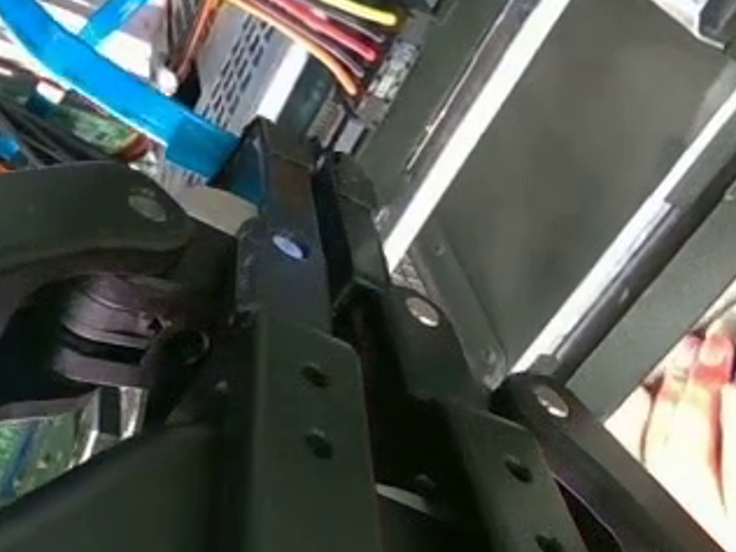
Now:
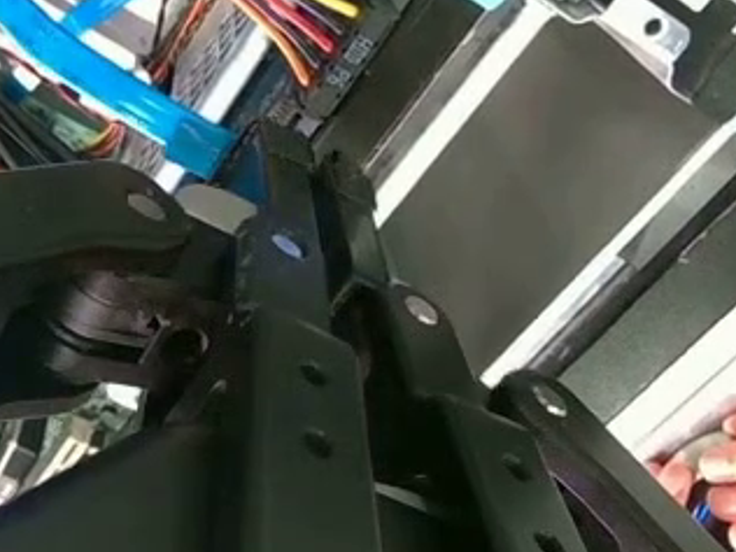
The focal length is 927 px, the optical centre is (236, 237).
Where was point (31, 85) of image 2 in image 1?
[56, 98]
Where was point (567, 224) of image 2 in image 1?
[603, 161]
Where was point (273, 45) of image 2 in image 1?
[312, 55]
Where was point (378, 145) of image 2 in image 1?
[424, 131]
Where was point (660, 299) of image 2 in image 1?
[710, 235]
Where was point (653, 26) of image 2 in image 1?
out of view
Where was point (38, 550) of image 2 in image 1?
on the gripper
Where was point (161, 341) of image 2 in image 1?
on the gripper
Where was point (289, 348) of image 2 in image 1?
on the gripper
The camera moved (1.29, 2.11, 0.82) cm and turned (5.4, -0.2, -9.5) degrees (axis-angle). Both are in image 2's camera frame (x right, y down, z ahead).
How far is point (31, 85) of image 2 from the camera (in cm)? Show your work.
Match in image 1: (56, 98)
Lens distortion: small
With the camera's turn undone = (56, 98) rotated by (-5.4, 0.2, 9.5) degrees = (79, 159)
Disparity in y = 159 - 85 = 74 px
Pixels from centre = 159 - 237 = -78 px
Depth = (focal length × move down - pixels from centre × move ahead) / disparity = (927 × 2.11 - (-78) × 0.82) / 74 = (1955.97 - (-63.96)) / 74 = 2019.93 / 74 = 27.3 cm
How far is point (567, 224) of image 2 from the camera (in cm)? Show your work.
Match in image 1: (603, 161)
Lens distortion: small
With the camera's turn undone = (603, 161) rotated by (-5.4, 0.2, 9.5) degrees = (607, 310)
Disparity in y = 310 - 224 = 86 px
Pixels from centre = 310 - 237 = 73 px
Depth = (focal length × move down - pixels from centre × move ahead) / disparity = (927 × 2.11 - 73 × 0.82) / 86 = (1955.97 - 59.86) / 86 = 1896.11 / 86 = 22.0 cm
